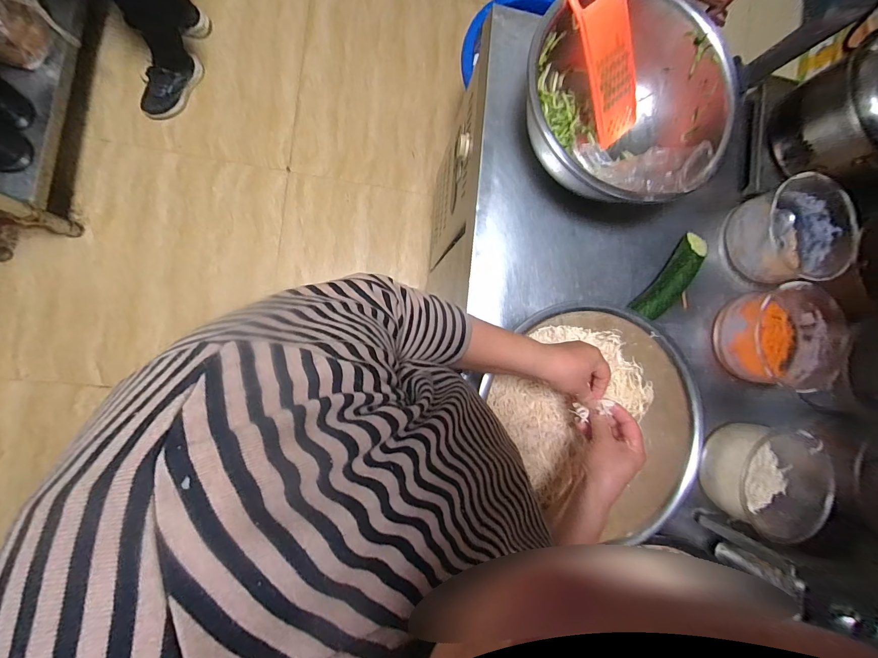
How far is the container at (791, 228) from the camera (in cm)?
65.0
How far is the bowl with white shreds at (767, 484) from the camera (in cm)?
61.9
